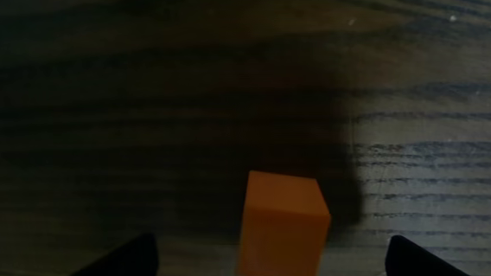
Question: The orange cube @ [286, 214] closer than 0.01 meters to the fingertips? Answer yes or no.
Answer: No

